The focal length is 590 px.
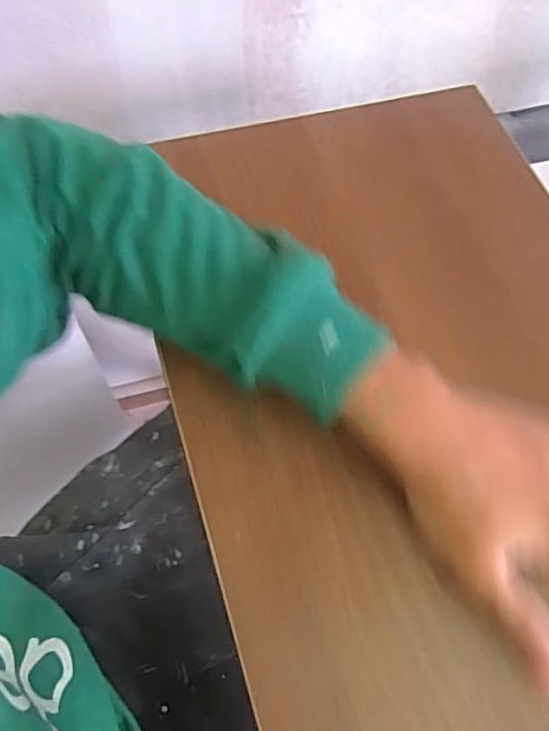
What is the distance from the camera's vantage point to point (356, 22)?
60.4 cm

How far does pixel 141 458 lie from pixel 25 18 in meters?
0.382

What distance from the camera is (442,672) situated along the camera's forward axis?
0.266m

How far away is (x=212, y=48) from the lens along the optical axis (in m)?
0.583

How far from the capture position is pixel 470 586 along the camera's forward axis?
28.2 cm

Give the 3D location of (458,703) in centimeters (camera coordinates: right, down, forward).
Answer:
(9.0, 16.5, 25.7)

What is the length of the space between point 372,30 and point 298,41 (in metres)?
0.078

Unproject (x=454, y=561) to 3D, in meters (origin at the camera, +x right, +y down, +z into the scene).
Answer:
(0.095, 0.105, 0.287)

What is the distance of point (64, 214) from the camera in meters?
0.312

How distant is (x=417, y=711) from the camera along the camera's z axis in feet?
0.843

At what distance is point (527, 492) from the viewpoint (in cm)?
28.3

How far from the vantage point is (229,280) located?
0.308 meters

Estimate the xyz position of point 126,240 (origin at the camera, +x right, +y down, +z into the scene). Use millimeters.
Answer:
(-70, -57, 304)

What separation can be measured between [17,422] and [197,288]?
59.0 cm

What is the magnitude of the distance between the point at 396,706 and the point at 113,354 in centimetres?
77.1

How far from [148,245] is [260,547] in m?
0.166

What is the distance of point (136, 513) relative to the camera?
564 millimetres

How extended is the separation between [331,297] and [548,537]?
167 mm
